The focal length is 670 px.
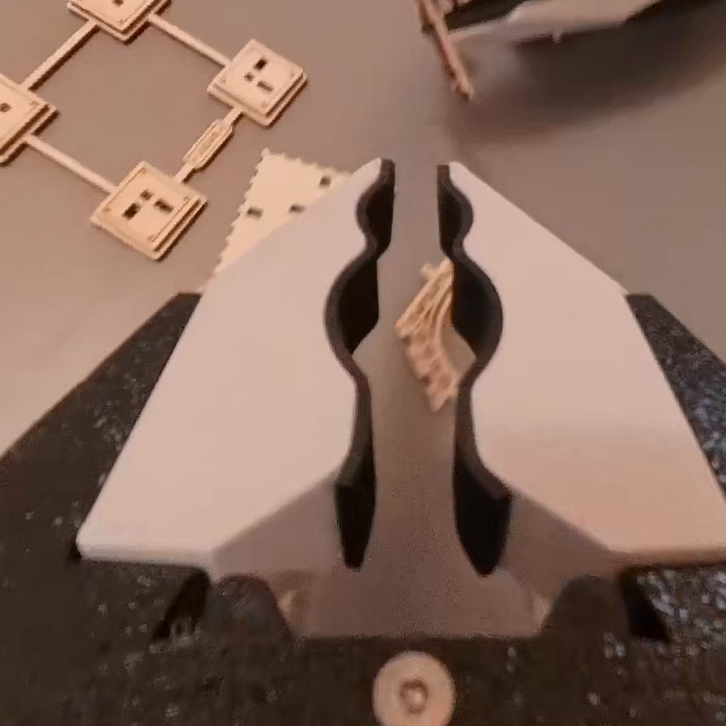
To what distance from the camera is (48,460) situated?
7.9 cm

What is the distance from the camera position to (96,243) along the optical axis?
212 mm

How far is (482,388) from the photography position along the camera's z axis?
0.082 metres

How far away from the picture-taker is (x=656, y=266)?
0.224 metres

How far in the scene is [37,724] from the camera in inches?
2.23

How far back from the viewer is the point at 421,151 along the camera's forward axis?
0.226m

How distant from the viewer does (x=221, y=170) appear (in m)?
0.220

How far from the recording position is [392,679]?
5.7cm
